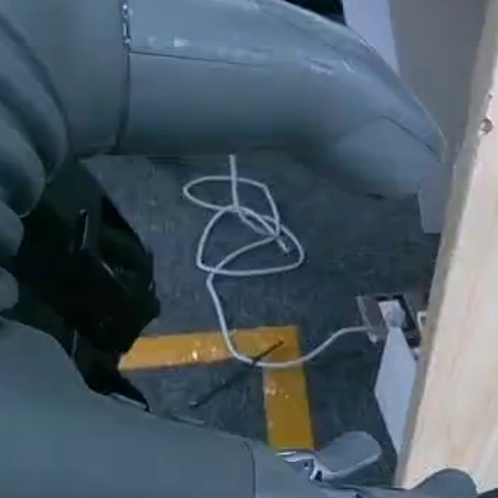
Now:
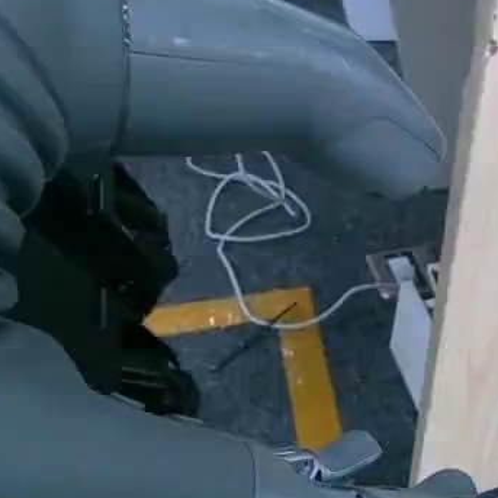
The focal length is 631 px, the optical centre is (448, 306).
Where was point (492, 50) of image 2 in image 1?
[491, 123]
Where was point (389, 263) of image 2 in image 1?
[380, 306]
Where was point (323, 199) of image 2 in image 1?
[316, 237]
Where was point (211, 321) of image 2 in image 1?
[194, 355]
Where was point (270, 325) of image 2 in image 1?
[254, 363]
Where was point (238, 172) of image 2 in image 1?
[233, 204]
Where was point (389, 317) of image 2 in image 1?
[376, 362]
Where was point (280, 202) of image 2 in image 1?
[274, 238]
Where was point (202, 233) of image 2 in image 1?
[192, 264]
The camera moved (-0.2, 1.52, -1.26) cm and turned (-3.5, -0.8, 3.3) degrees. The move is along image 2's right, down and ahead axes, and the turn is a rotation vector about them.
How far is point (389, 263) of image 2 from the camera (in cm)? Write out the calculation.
Same point in image 1: (380, 306)
Lens distortion: small
Corrected for the turn = (380, 306) rotated by (3.5, 0.8, -3.3) degrees = (388, 271)
Parallax in y = 271 - 263 = 8 px, too small to triangulate
Depth ~ 114.5 cm
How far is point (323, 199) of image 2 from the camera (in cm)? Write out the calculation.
Same point in image 1: (316, 237)
Lens distortion: small
Corrected for the turn = (316, 237) rotated by (3.5, 0.8, -3.3) degrees = (319, 205)
Parallax in y = 205 - 199 = 6 px, too small to triangulate
Depth ~ 124.8 cm
